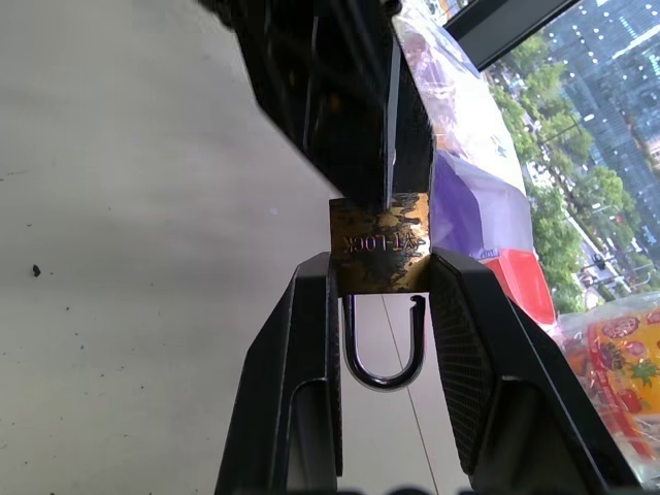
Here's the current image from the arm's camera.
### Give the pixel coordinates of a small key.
I don't see a small key.

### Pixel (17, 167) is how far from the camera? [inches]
7.1 inches, roughly.

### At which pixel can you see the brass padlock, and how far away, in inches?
(378, 243), 3.8 inches

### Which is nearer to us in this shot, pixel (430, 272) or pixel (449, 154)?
Pretty sure it's pixel (430, 272).

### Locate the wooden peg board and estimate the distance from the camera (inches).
No wooden peg board in view, so I can't say.

